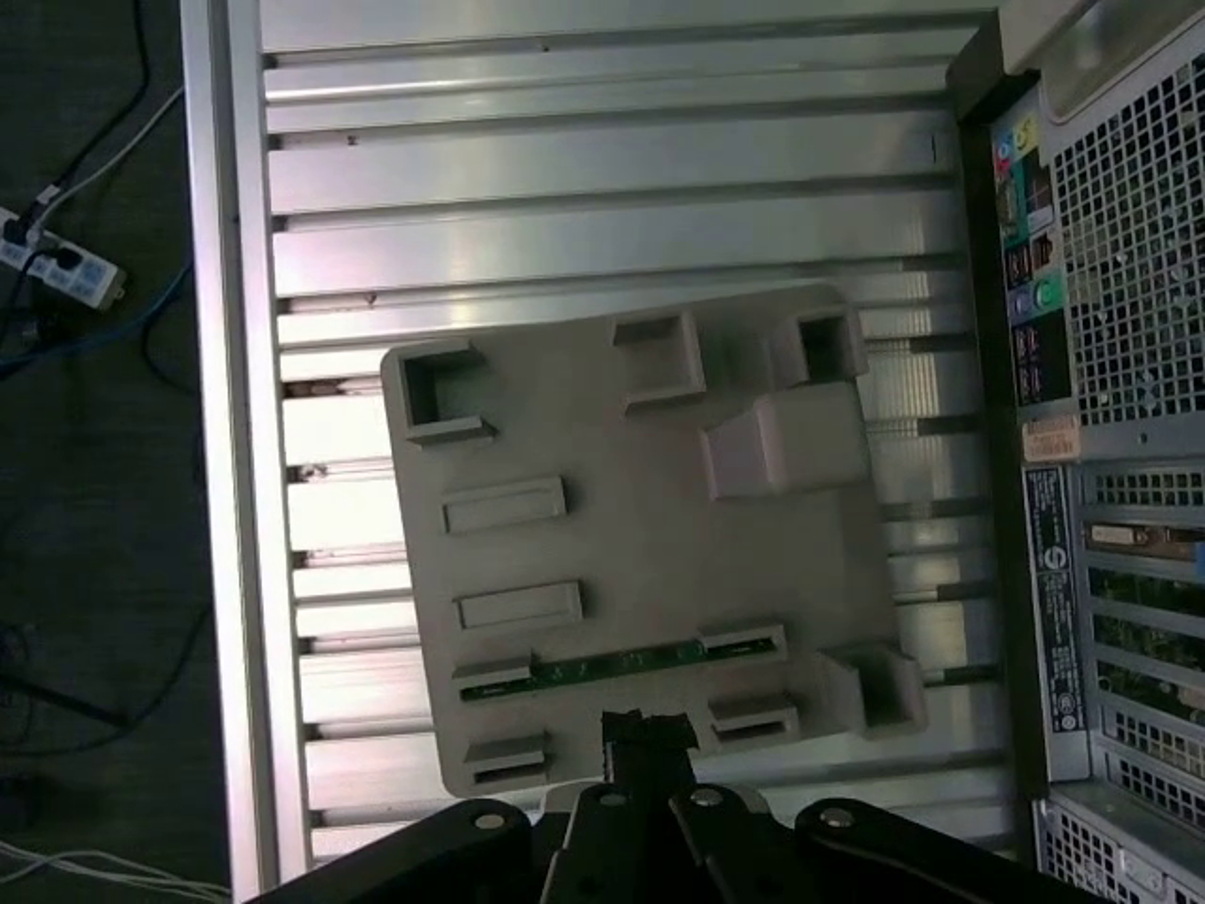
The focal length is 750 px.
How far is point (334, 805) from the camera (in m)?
0.340
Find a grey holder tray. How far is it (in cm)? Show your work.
Pixel: (642, 522)
Endpoints: (412, 572), (876, 502)
Size in pixels = √((876 − 412)² + (572 − 502)²) = 469 px
True size ≈ 21.5 cm
Distance from the camera = focal length × true size / size in pixels = 750 × 21.5 / 469 = 34.4 cm
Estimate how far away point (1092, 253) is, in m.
0.283
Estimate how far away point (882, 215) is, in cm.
35.5
